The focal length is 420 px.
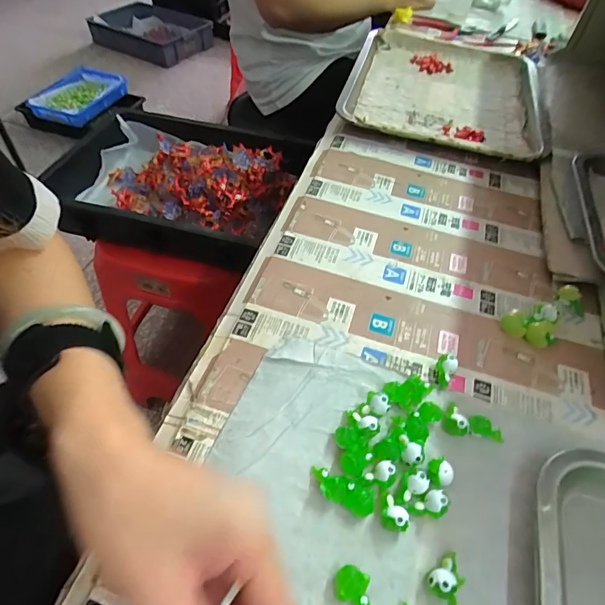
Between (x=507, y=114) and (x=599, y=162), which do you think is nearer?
(x=599, y=162)

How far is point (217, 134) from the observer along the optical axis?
0.86 m

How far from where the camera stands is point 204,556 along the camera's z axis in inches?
6.18

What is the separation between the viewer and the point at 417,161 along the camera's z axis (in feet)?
1.65

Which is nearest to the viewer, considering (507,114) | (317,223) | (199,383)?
(199,383)

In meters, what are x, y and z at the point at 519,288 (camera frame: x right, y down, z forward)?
(0.199, -0.013, 0.388)

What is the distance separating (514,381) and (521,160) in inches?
11.58

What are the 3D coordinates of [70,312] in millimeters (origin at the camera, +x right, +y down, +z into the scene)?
(-132, 6, 241)

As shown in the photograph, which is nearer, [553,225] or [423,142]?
[553,225]

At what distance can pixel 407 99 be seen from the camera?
1.888 ft

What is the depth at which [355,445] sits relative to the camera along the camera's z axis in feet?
0.89

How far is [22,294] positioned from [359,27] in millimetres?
892

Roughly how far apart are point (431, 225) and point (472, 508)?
271mm

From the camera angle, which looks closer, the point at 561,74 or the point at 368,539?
the point at 368,539

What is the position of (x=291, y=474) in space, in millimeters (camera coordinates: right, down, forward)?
(-7, 110, 271)

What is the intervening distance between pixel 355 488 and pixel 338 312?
14.5 cm

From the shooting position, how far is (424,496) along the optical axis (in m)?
0.26

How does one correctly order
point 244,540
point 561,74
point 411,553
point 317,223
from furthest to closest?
point 561,74 > point 317,223 > point 411,553 > point 244,540

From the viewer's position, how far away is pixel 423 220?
0.44 m

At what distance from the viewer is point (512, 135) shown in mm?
550

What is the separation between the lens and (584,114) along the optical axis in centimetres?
53.5

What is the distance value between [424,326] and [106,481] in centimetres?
26.5

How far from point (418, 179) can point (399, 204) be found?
0.06 metres
